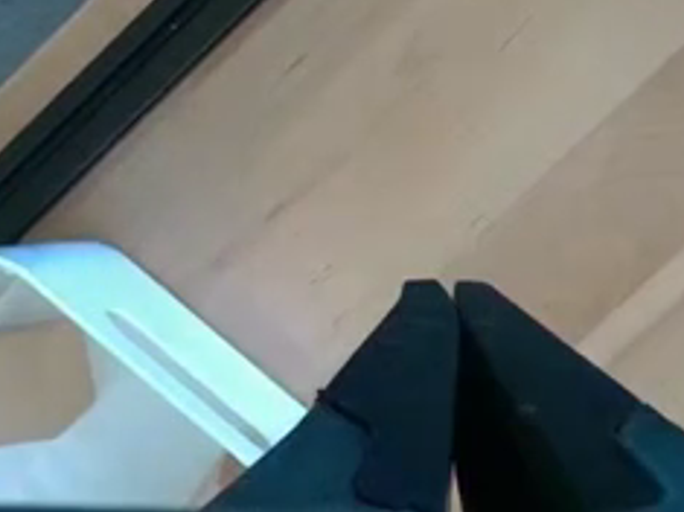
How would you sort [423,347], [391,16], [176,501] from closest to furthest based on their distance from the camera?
[423,347], [391,16], [176,501]

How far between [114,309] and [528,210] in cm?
13.1

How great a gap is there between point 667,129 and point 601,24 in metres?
0.04

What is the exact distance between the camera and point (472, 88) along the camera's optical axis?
0.29m

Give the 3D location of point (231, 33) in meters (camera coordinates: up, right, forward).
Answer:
(0.070, -0.034, 0.291)

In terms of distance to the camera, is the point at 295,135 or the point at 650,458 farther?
the point at 295,135

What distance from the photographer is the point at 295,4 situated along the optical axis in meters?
0.29

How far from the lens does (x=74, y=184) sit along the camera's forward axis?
0.30 metres

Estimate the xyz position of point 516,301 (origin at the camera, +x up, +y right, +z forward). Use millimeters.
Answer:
(-14, 56, 302)

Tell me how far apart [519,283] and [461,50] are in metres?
0.08

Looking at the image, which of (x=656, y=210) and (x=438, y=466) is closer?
(x=438, y=466)

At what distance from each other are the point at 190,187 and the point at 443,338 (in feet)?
0.72

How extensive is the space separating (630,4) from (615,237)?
7.3 centimetres

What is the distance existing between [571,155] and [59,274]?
15.7cm

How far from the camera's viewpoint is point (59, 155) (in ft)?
0.95

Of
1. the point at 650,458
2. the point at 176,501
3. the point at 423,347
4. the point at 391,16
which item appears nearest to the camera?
the point at 650,458

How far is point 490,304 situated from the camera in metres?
0.10

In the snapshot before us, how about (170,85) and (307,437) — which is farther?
(170,85)

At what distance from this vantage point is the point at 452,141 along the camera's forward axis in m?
0.29

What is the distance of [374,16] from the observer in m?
0.29

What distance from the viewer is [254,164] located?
29.8 centimetres

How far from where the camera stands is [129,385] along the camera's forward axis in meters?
0.31

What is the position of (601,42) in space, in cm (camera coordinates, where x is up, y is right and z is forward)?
(6.7, 8.1, 28.7)
